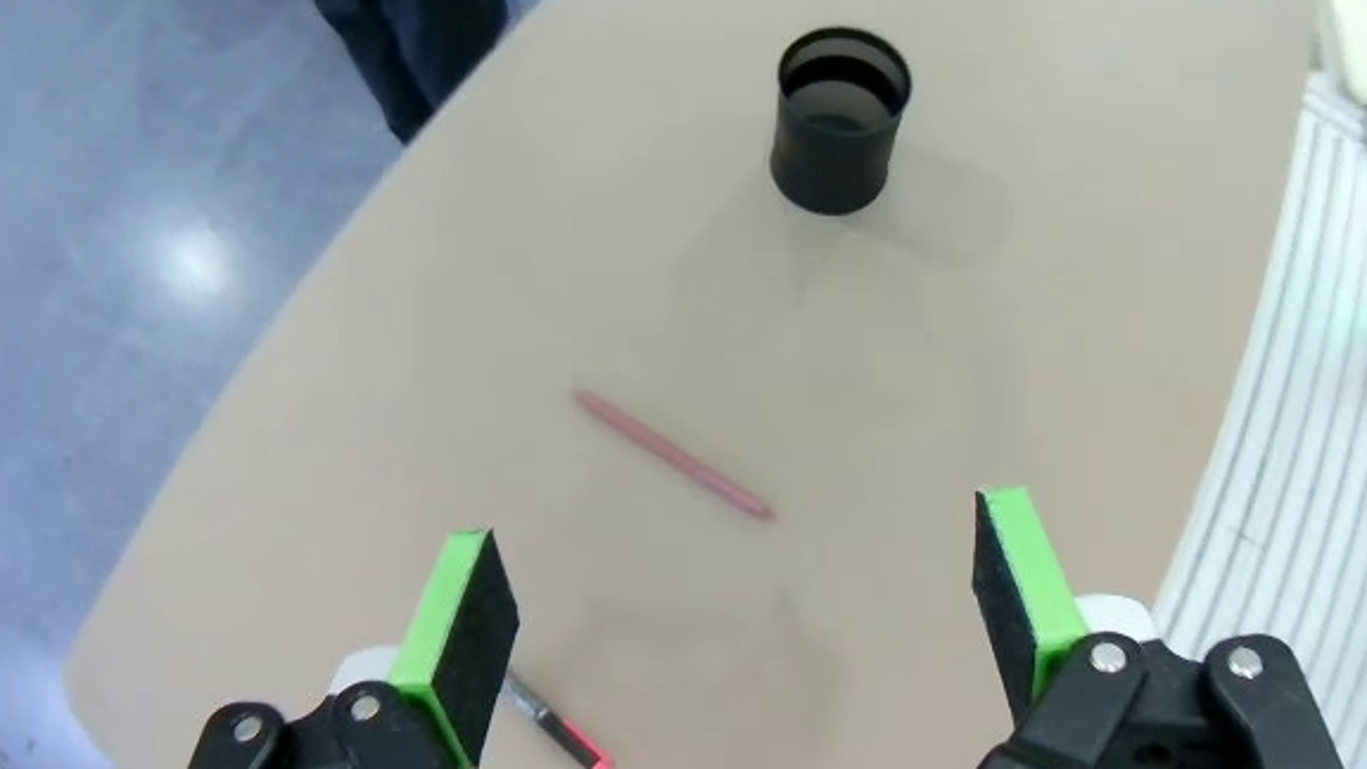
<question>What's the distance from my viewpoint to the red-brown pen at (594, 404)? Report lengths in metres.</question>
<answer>0.530 m.</answer>
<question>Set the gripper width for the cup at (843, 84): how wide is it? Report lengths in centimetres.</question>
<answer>7.4 cm.</answer>
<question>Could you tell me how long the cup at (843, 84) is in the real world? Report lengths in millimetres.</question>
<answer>126 mm.</answer>
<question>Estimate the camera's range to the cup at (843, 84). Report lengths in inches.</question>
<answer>21.9 in.</answer>
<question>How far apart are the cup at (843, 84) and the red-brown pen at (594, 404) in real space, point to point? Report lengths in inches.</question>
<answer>10.4 in.</answer>
